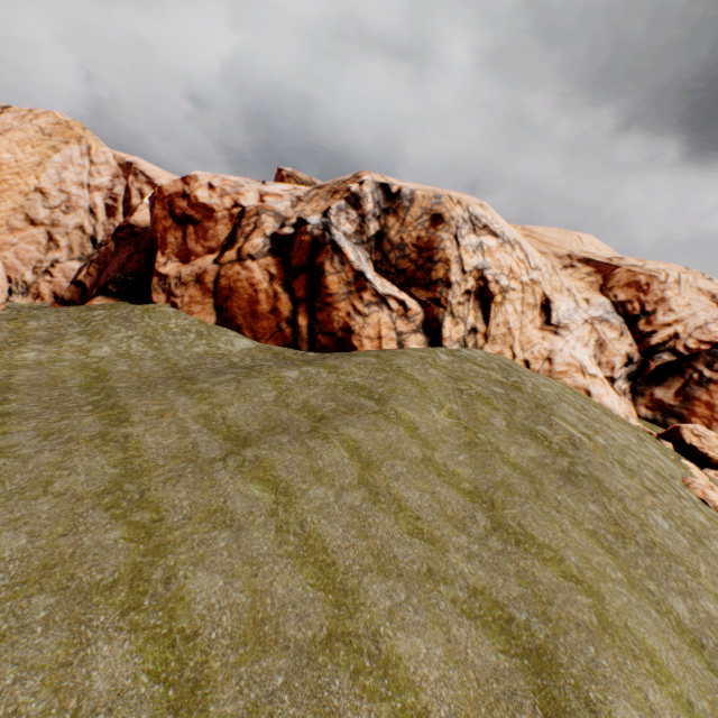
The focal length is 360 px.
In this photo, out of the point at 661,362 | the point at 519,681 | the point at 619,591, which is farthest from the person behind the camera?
the point at 661,362

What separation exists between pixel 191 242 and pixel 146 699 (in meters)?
28.6

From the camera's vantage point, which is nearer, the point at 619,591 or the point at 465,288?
the point at 619,591

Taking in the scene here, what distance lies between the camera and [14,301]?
154ft

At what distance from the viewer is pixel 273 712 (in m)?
5.55

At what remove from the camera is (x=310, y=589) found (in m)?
7.67

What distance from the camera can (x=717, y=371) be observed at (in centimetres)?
3441

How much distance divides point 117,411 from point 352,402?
9014 millimetres

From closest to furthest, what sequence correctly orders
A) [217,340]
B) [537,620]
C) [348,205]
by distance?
[537,620] < [217,340] < [348,205]

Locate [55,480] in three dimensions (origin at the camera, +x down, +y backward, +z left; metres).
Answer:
(3.15, -9.29, 7.85)

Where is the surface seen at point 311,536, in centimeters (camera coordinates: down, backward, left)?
(442, -893, 119)

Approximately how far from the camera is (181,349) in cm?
2192

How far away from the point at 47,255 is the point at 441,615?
62554 millimetres

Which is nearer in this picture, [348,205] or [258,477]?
[258,477]

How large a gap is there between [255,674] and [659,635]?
402 inches

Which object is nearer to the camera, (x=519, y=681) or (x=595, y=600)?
(x=519, y=681)

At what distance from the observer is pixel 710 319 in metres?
33.6

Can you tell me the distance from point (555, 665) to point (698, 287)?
42008 mm

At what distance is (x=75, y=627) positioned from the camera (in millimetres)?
6078

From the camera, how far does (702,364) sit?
34.8m

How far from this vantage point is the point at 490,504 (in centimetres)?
1180

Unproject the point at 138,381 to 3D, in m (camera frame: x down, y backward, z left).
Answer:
(1.05, -16.39, 10.06)

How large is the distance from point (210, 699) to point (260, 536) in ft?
10.4
